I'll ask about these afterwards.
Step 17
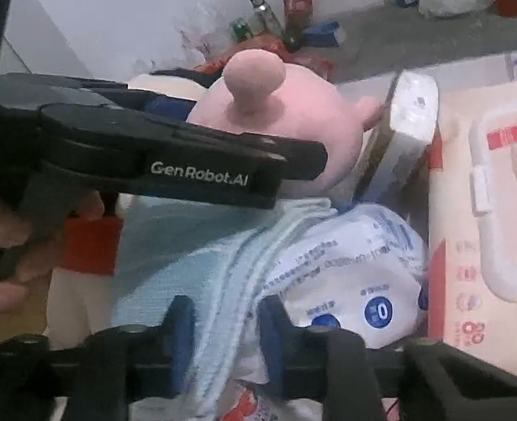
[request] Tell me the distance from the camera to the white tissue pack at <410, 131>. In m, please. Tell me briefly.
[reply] 0.236 m from the camera.
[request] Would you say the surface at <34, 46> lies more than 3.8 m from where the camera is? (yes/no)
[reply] No.
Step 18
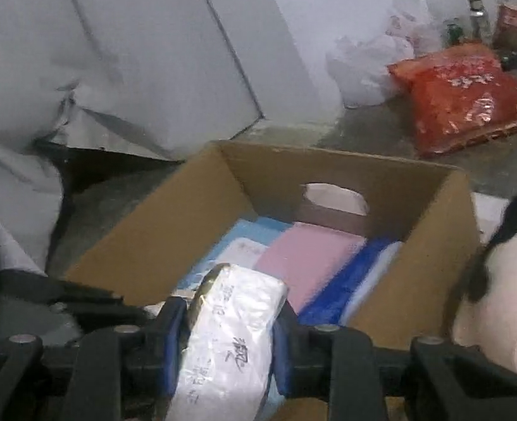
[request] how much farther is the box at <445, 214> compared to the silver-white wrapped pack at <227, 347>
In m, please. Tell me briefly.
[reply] Roughly 0.221 m.
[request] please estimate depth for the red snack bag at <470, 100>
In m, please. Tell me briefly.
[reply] The depth is 1.186 m.
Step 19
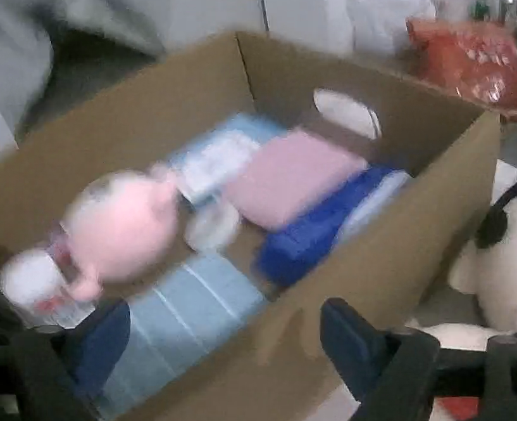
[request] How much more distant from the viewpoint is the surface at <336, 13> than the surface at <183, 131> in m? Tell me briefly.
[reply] Roughly 1.000 m.
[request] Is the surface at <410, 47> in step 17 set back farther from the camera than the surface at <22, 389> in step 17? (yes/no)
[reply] Yes.
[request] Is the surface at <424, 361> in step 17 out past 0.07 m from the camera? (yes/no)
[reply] Yes.
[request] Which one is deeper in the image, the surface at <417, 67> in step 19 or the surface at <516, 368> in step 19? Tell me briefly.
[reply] The surface at <417, 67> in step 19 is more distant.
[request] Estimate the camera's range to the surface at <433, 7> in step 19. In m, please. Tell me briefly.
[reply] Close to 1.410 m.
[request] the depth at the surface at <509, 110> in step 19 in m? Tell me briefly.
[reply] About 1.142 m from the camera.
